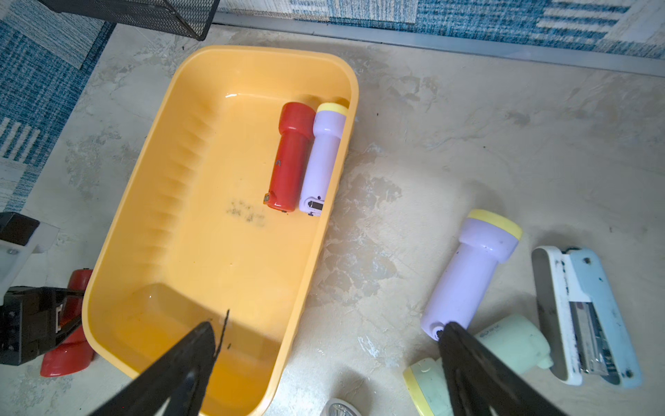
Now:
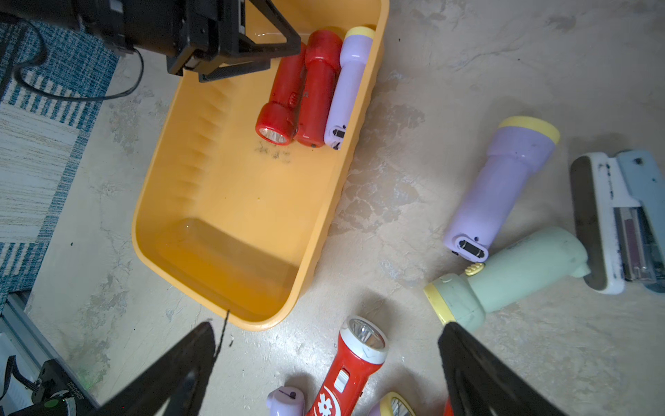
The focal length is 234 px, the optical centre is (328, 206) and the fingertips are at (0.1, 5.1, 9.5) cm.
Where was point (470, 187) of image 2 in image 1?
[444, 269]
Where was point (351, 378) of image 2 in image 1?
out of view
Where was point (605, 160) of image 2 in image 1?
[560, 257]
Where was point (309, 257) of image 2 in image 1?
[291, 333]
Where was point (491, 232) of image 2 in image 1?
[466, 321]
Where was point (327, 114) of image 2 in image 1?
[301, 184]
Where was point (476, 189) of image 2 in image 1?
[450, 276]
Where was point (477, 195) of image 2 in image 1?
[451, 282]
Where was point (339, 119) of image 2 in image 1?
[314, 189]
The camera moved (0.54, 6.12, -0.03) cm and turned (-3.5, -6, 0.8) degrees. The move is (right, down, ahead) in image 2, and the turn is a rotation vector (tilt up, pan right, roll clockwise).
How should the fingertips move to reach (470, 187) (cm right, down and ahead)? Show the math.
In image 1: (444, 269)
Lens distortion: small, but non-square pixels can throw off triangulation
Depth by eye ~ 24.0 cm
Right of the camera ~ 14.6 cm
Down from the camera ~ -1.8 cm
From the fingertips = (right, down, depth) - fingertips = (14.6, -1.8, 24.0) - (0.1, 5.1, 9.5) = (14.5, -6.9, 14.5) cm
If I closed now, would that point be between the fingertips? no
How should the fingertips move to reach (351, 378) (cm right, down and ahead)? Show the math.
In image 1: out of view, so can't triangulate
Depth by eye ~ 21.9 cm
Right of the camera ~ 2.2 cm
Down from the camera ~ 15.1 cm
From the fingertips = (right, down, depth) - fingertips = (2.2, 15.1, 21.9) - (0.1, 5.1, 9.5) = (2.1, 10.0, 12.4) cm
If I closed now, would that point be between the fingertips? no
